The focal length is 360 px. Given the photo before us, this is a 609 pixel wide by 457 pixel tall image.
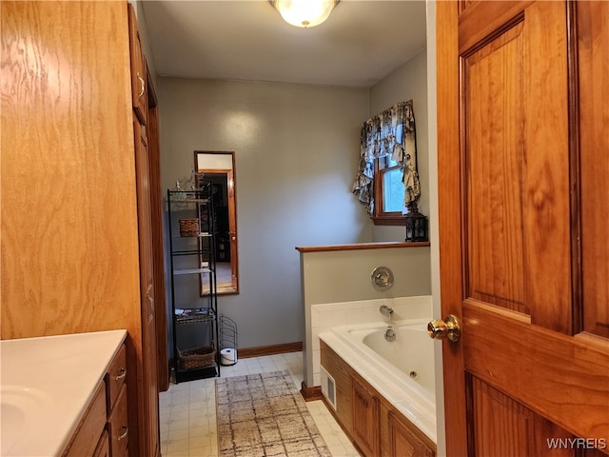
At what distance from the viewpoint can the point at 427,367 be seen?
2.50 meters

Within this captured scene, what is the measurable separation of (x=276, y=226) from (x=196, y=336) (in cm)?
126

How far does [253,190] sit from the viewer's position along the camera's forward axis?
3.40 meters

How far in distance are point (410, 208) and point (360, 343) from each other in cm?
124

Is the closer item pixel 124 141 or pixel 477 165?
pixel 477 165

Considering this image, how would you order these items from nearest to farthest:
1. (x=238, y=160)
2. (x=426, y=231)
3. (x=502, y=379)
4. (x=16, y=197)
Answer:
(x=502, y=379) → (x=16, y=197) → (x=426, y=231) → (x=238, y=160)

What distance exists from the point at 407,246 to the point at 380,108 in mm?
1539

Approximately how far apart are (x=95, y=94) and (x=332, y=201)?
100 inches

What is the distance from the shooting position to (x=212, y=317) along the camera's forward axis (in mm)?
3053

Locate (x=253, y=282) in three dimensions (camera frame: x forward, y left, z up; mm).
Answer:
(3412, 488, -515)

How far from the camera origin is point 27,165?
1.28m

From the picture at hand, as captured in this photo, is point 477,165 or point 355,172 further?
point 355,172

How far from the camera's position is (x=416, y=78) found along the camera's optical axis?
9.68 ft

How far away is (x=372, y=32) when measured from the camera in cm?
259

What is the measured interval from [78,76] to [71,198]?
0.45m

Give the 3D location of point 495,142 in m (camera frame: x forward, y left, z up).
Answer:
(0.76, -0.41, 0.18)

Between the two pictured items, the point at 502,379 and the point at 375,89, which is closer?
the point at 502,379

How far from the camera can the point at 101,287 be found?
4.45 ft

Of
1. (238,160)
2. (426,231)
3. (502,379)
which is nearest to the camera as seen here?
(502,379)

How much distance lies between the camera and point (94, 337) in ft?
4.21

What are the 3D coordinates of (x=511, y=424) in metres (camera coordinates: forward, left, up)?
(0.74, -0.43, -0.40)

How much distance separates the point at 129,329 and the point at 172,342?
6.26 feet

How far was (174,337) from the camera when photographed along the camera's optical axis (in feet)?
9.67
